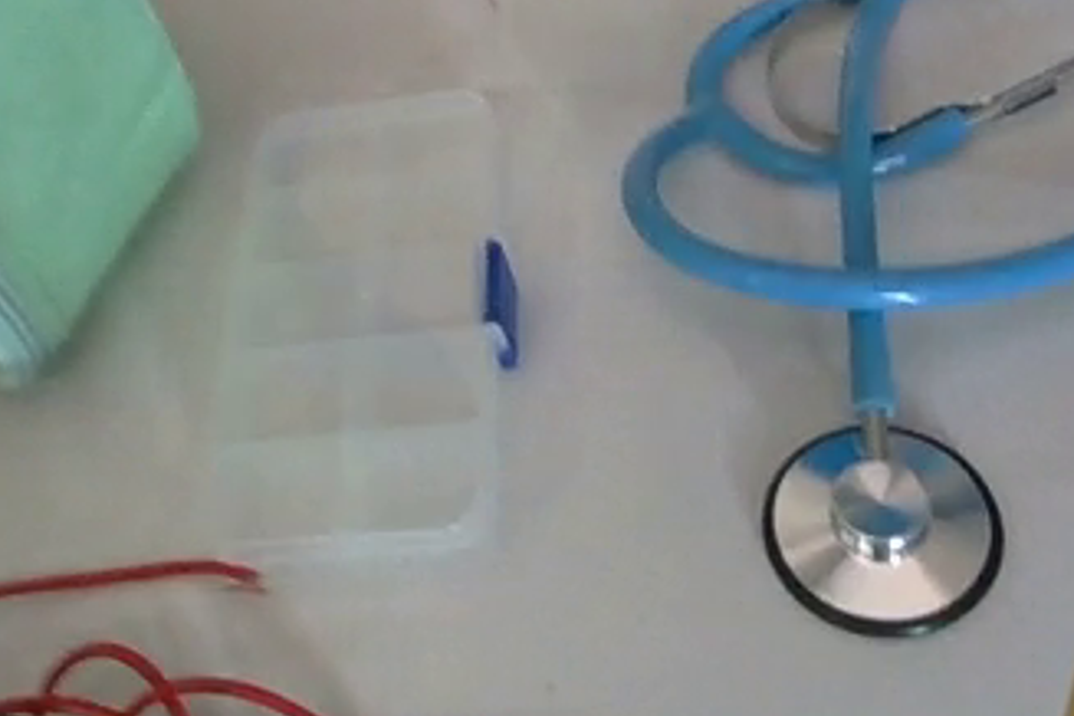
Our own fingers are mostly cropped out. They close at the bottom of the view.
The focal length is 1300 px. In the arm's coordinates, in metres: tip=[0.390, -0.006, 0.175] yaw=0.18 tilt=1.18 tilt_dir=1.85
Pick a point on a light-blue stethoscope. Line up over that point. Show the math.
Light-blue stethoscope: pixel (986, 100)
Where the gripper would land: below the image
Error right in the image ≈ 0.103 m
Error up in the image ≈ 0.199 m
Image right, in the arm's axes = (cos(yaw), sin(yaw)) = (cos(0.18), sin(0.18)) = (0.984, 0.179)
Image up, in the arm's axes = (-sin(yaw), cos(yaw)) = (-0.179, 0.984)
Move = error right × image right + error up × image up = 0.103 × (0.984, 0.179) + 0.199 × (-0.179, 0.984) = (0.066, 0.214) m
New position = tip + move = (0.390, -0.006) + (0.066, 0.214) = (0.456, 0.208) m
Distance to move = √(0.066² + 0.214²) = 0.224 m
Lined up before moving (within 0.02 m)? 0.224 ≥ 0.02, so no
